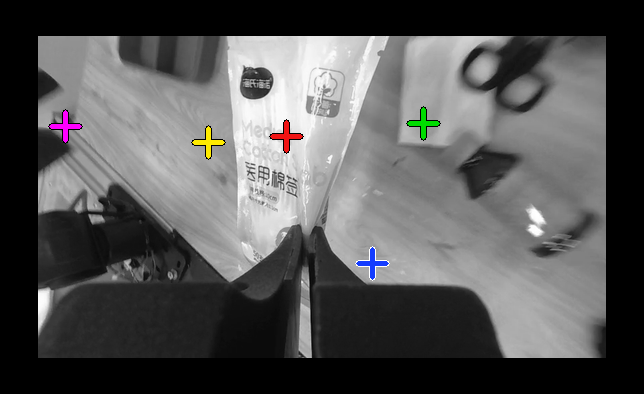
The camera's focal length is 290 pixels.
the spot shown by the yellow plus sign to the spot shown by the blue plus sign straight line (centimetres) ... 24.9
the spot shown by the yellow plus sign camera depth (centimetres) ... 36.6
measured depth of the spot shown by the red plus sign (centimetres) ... 13.9
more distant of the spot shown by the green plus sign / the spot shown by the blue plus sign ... spot shown by the blue plus sign
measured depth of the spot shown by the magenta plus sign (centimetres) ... 51.9
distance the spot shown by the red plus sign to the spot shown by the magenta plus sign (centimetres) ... 59.4
